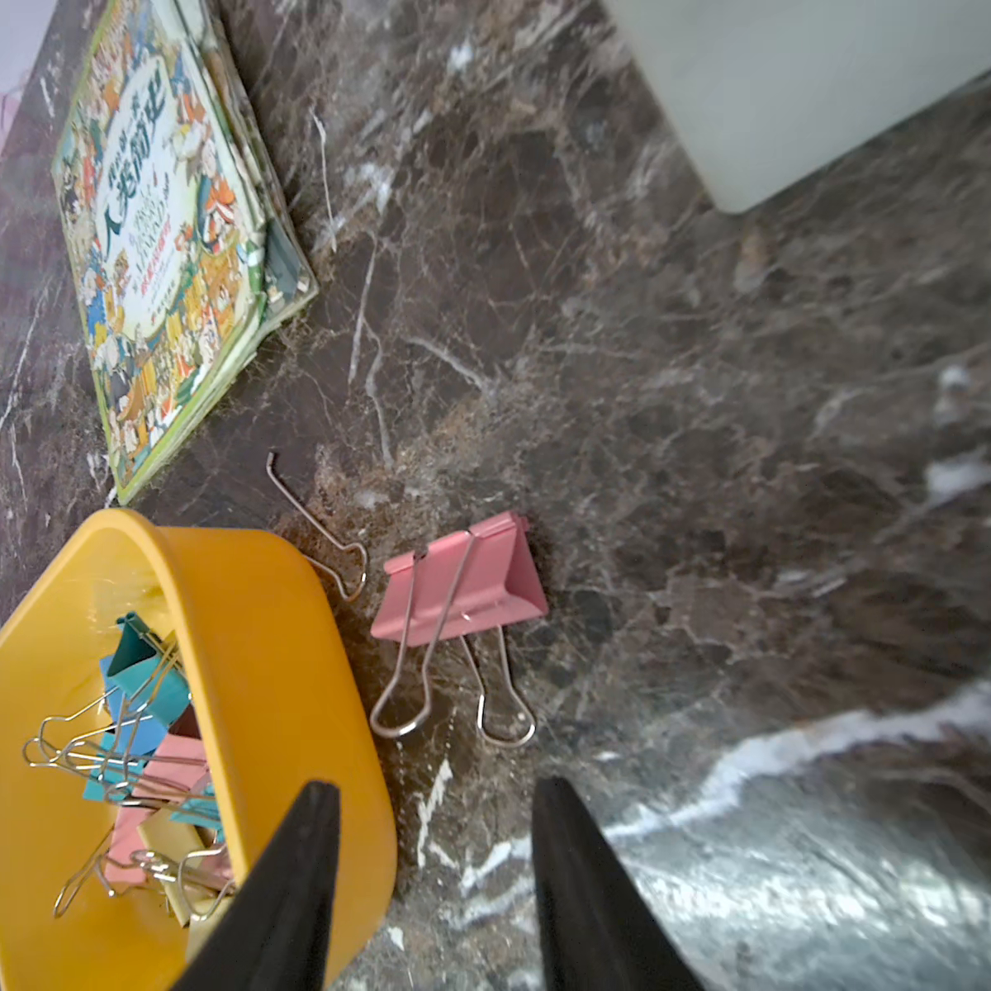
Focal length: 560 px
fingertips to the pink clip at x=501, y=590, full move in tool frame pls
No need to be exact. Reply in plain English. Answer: 0.02 meters right, 0.01 meters up and 0.05 meters forward, gripper frame.
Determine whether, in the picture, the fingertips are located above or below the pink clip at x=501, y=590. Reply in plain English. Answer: In the picture, the fingertips are below the pink clip at x=501, y=590.
